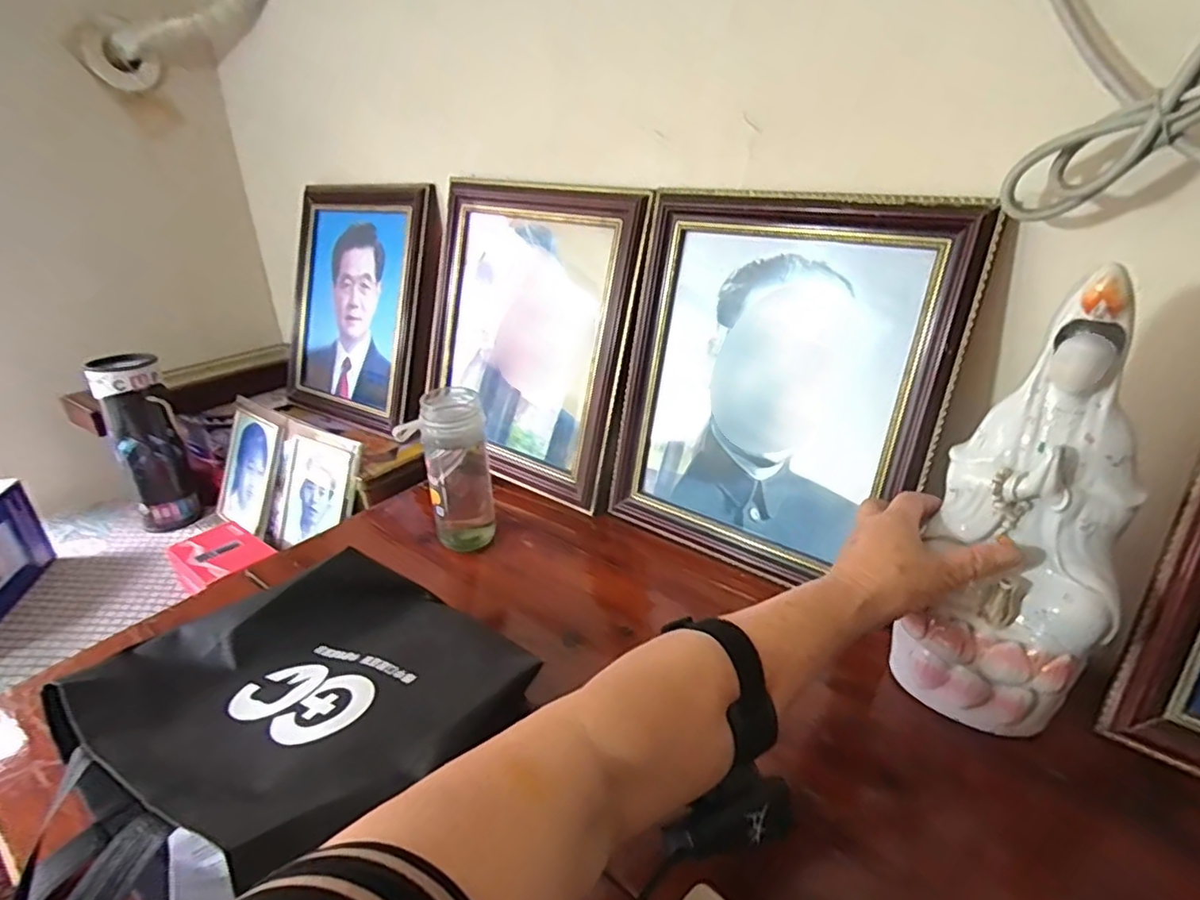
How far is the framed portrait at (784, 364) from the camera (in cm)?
59.7
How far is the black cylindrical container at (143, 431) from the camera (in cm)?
95.8
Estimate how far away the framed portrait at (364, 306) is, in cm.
96.0
